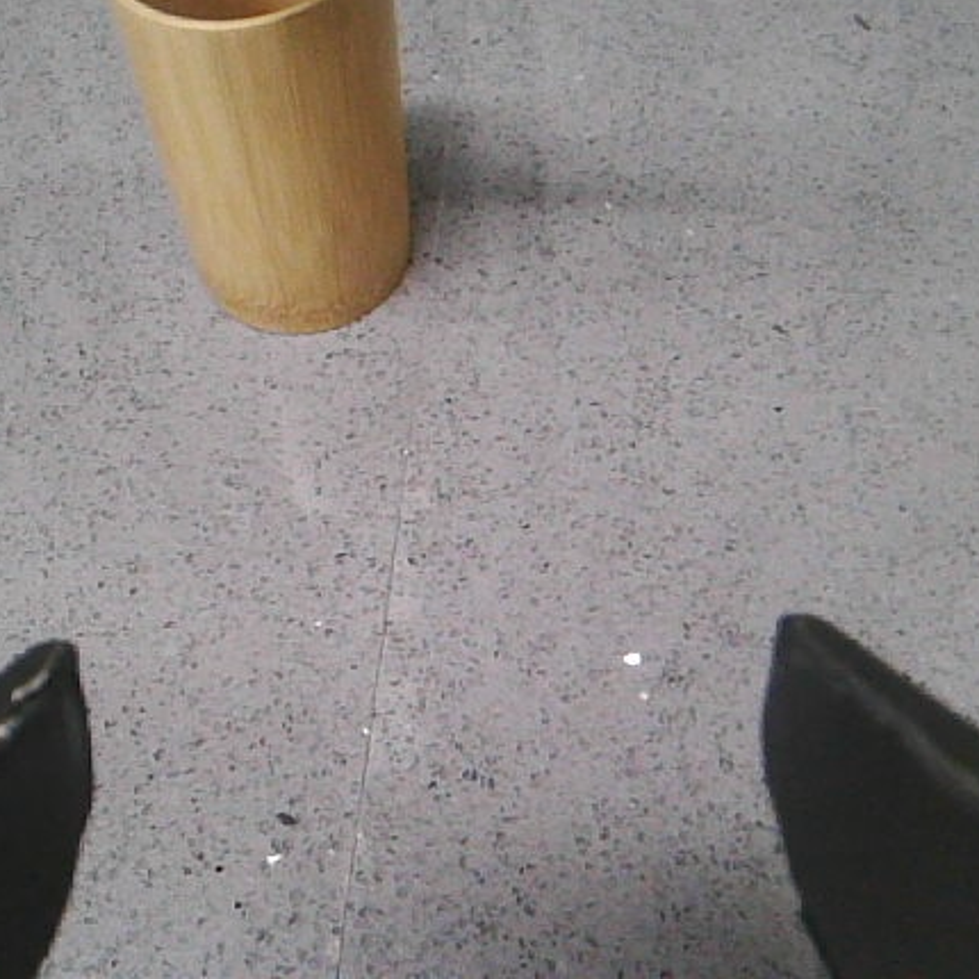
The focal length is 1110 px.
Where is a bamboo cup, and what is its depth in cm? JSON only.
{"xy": [269, 126], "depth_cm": 30.8}
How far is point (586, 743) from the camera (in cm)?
30.7
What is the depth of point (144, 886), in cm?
29.3
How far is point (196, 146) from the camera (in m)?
0.318
